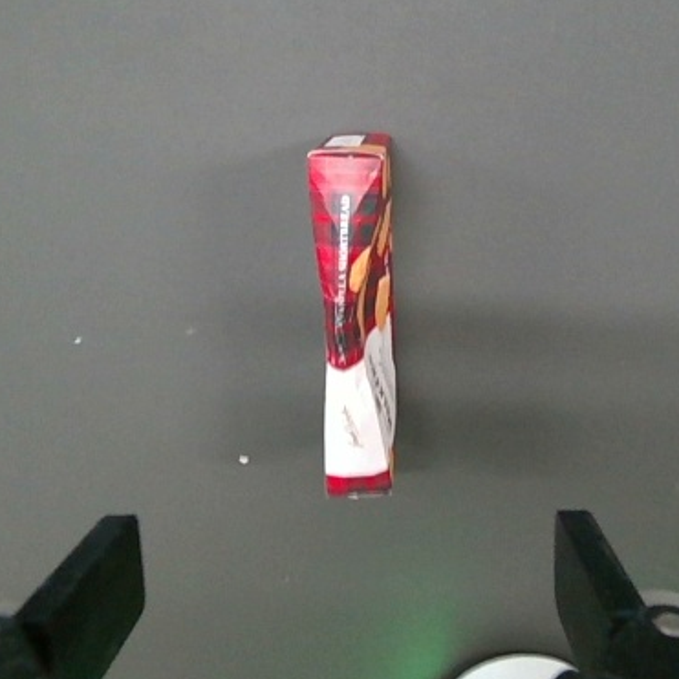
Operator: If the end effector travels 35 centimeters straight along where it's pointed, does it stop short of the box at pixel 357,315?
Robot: Nope
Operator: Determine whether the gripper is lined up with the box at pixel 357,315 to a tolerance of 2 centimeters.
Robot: Yep
